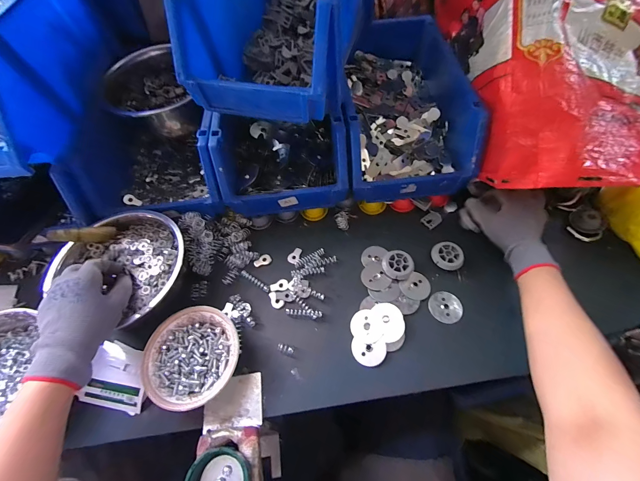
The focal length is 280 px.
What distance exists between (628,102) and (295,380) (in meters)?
0.64

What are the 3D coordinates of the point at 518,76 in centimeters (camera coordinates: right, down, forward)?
(26.7, -22.1, 38.2)

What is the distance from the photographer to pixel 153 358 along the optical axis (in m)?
0.37

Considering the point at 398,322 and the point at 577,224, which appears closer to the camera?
the point at 398,322

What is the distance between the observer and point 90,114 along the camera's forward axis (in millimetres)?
470

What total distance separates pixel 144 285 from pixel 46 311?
0.10 meters

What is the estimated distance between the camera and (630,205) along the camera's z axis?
425 mm

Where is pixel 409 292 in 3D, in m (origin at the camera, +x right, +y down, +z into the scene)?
(0.136, 0.079, 0.430)

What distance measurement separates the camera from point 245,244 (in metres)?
0.47

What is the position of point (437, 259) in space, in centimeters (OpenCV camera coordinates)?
(18.4, 3.0, 44.3)

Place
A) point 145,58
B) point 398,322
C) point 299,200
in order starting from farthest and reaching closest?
point 145,58
point 299,200
point 398,322

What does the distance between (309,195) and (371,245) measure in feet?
0.44

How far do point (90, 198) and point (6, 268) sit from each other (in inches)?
8.72

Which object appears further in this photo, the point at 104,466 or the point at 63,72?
the point at 104,466

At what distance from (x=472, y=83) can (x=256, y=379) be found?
0.54 m

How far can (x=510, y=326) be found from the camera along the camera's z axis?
39.0 centimetres

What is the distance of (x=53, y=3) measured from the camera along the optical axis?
1.352ft

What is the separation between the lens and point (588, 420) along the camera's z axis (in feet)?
0.81

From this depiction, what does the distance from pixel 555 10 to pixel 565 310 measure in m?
0.39

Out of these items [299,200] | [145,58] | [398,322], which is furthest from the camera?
[145,58]

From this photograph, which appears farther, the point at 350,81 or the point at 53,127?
the point at 350,81

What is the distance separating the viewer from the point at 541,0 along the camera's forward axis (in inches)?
15.11

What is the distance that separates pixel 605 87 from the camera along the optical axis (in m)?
0.42
